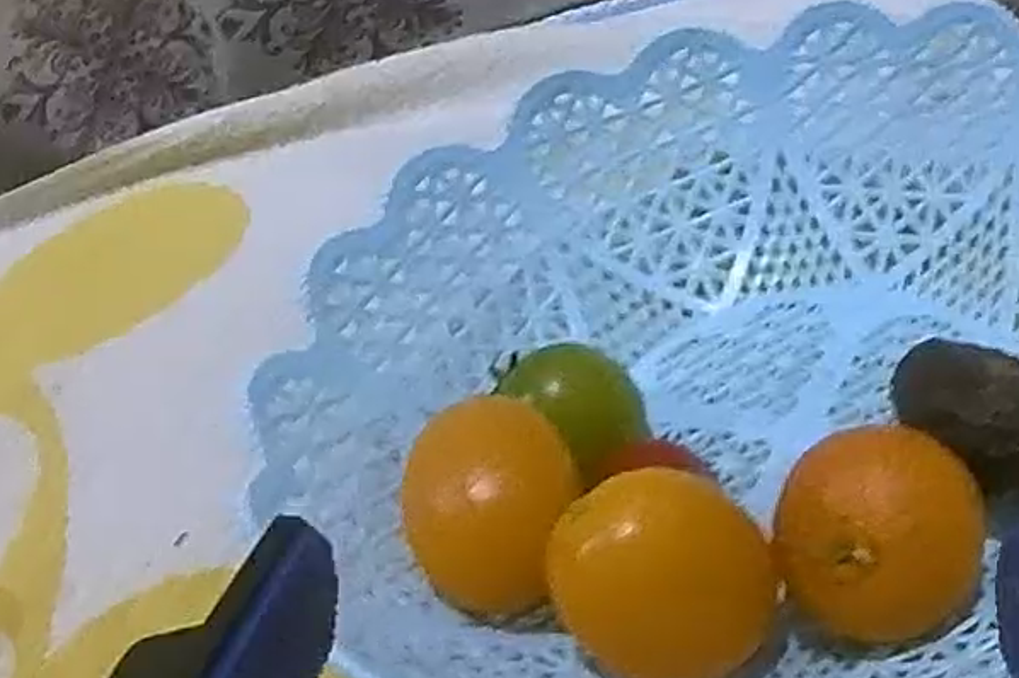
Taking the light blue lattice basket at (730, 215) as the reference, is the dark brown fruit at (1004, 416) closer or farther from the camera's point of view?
Closer.

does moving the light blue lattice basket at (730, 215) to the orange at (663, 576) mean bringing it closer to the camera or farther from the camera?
Closer.

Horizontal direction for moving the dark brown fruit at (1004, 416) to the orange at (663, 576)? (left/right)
Left.

